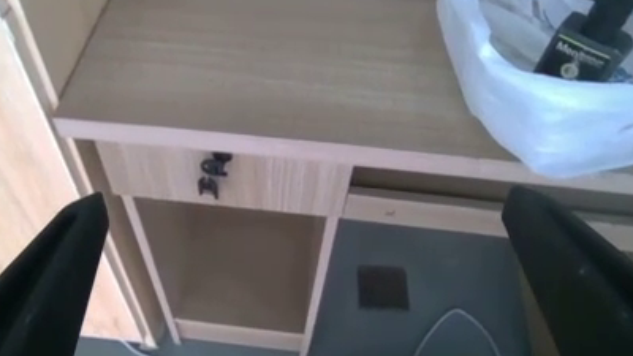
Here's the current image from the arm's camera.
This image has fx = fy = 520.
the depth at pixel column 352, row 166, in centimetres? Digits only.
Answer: 58.4
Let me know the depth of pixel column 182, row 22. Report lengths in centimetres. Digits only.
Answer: 63.8
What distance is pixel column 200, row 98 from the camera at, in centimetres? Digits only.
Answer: 55.7
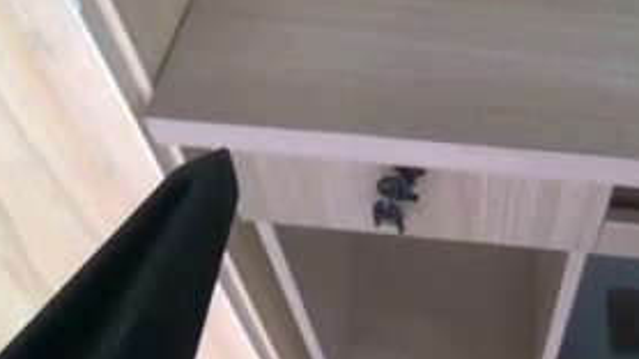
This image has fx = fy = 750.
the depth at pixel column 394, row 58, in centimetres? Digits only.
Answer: 53.2
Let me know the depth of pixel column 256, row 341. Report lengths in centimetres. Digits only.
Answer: 84.1
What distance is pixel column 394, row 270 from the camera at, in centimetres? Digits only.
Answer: 107.9
